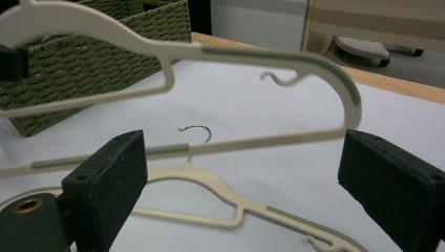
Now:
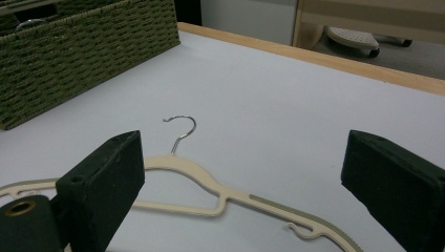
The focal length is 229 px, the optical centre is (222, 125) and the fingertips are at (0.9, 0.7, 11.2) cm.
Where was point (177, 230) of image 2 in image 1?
[195, 240]
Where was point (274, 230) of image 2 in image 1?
[292, 243]
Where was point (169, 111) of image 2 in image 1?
[184, 122]
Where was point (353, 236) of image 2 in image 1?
out of view
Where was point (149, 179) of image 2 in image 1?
[167, 187]
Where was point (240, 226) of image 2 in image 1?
[258, 238]
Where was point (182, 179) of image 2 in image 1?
[199, 188]
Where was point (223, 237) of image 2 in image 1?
[240, 249]
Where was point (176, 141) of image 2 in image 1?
[192, 151]
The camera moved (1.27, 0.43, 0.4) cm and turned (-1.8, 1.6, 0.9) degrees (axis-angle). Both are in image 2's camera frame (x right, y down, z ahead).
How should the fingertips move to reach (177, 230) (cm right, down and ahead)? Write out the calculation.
In image 1: (195, 240)
Lens distortion: small
With the camera's turn undone = (195, 240) rotated by (1.8, -1.6, -0.9) degrees = (191, 232)
Shift in x = 191 − 177 = 14 px
Pixels from centre = 191 − 222 = -31 px
Depth = (focal length × move right − pixels from centre × move ahead) / shift = (229 × 1.27 − (-31) × 0.4) / 14 = (290.83 − (-12.4)) / 14 = 303.23 / 14 = 21.7 cm
Right of the camera = (x − centre x) × depth / focal length = (177 − 222) × 21.7 / 229 = -4.3 cm
Down from the camera = (y − centre y) × depth / focal length = (230 − 125) × 21.7 / 229 = 9.9 cm
Offset = (right, down, depth) − fingertips = (-4.3, 9.9, 21.7) − (0.9, 0.7, 11.2) = (-5.2, 9.2, 10.5) cm
If I closed now, would that point be between the fingertips? no
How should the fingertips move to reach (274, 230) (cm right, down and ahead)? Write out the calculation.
In image 1: (292, 243)
Lens distortion: small
With the camera's turn undone = (292, 243) rotated by (1.8, -1.6, -0.9) degrees = (286, 232)
Shift in x = 286 − 274 = 12 px
Pixels from centre = 286 − 222 = 64 px
Depth = (focal length × move right − pixels from centre × move ahead) / shift = (229 × 1.27 − 64 × 0.4) / 12 = (290.83 − 25.6) / 12 = 265.23 / 12 = 22.1 cm
Right of the camera = (x − centre x) × depth / focal length = (274 − 222) × 22.1 / 229 = 5.0 cm
Down from the camera = (y − centre y) × depth / focal length = (230 − 125) × 22.1 / 229 = 10.1 cm
Offset = (right, down, depth) − fingertips = (5.0, 10.1, 22.1) − (0.9, 0.7, 11.2) = (4.1, 9.4, 10.9) cm
If I closed now, would that point be between the fingertips? no
